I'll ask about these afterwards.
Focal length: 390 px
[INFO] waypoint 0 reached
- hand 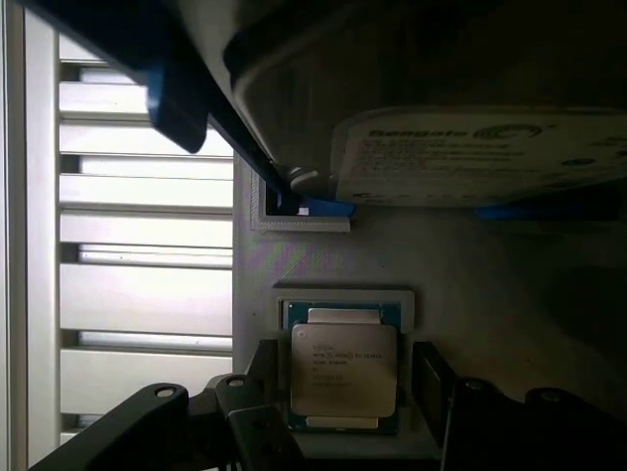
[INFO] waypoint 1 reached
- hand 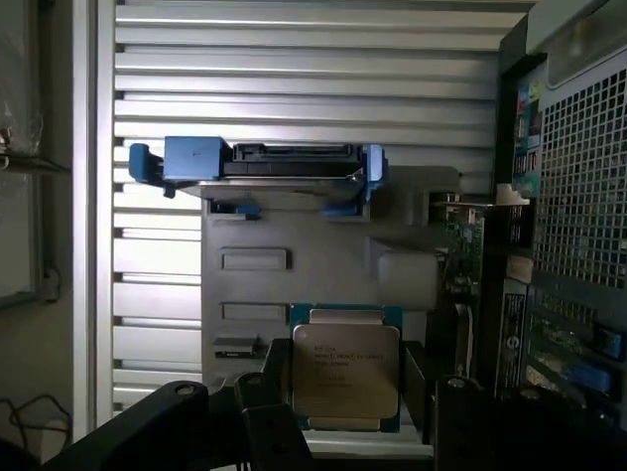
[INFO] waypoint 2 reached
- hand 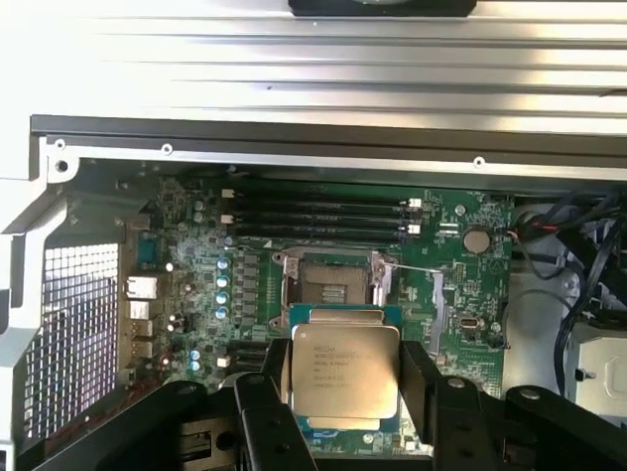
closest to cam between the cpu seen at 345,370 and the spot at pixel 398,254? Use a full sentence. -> Comparing the cpu seen at 345,370 and the spot at pixel 398,254, the smaller distance from the camera belongs to the cpu seen at 345,370.
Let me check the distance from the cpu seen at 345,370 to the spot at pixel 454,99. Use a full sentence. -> A string stretched from the cpu seen at 345,370 to the spot at pixel 454,99 would measure 5 inches.
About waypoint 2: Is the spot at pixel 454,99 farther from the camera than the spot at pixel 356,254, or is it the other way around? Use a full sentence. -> For the spot at pixel 454,99 versus the spot at pixel 356,254, the deeper object is the spot at pixel 356,254.
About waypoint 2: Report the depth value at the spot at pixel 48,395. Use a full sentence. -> Measured from the camera, the spot at pixel 48,395 is 8 inches away.
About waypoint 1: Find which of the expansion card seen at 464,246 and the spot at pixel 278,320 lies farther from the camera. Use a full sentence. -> As for the expansion card seen at 464,246 and the spot at pixel 278,320, the farther away is the spot at pixel 278,320.
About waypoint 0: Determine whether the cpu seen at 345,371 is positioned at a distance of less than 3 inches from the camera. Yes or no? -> No
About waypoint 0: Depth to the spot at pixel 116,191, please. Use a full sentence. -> From the lens, the spot at pixel 116,191 is about 7 inches away.
